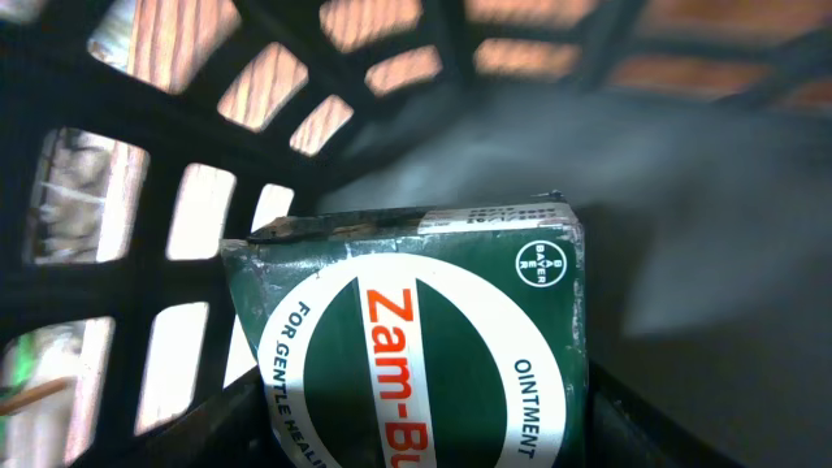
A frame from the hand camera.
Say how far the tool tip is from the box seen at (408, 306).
1.2in.
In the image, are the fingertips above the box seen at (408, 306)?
No.
